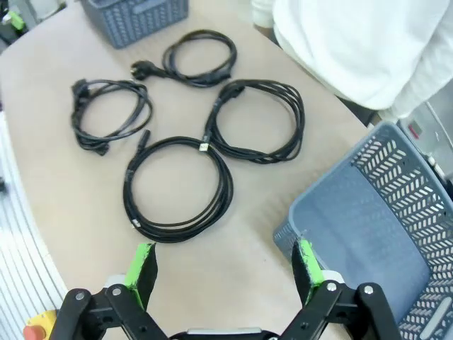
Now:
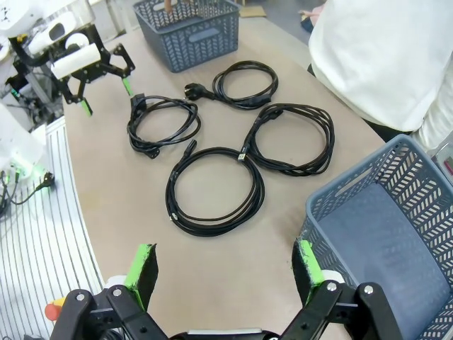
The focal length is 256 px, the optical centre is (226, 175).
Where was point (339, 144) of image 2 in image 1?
[309, 122]
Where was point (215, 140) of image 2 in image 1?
[171, 126]
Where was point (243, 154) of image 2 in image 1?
[206, 143]
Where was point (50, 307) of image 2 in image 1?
[27, 328]
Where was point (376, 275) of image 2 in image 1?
[357, 264]
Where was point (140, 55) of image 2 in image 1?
[80, 32]
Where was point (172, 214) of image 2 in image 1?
[133, 220]
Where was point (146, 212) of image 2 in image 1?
[105, 221]
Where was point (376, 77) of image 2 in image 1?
[350, 50]
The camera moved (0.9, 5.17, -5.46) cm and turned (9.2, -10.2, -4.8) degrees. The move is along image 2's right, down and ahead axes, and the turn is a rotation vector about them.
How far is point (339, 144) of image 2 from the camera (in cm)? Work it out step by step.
In image 1: (309, 122)
Lens distortion: too large to triangulate
Depth by eye ≈ 47.1 cm
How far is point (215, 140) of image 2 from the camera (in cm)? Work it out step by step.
In image 1: (171, 126)
Lens distortion: small
With the camera's turn undone = (171, 126) rotated by (-9.2, 10.2, 4.8) degrees = (220, 166)
Parallax in y = 166 - 140 = 26 px
Pixels from centre = 166 - 175 = -9 px
Depth = (focal length * move down - pixels from centre * move ahead) / parallax = (256 * 5.17 - (-9) * (-5.46)) / 26 = (1323.52 - 49.14) / 26 = 1274.38 / 26 = 49.0 cm
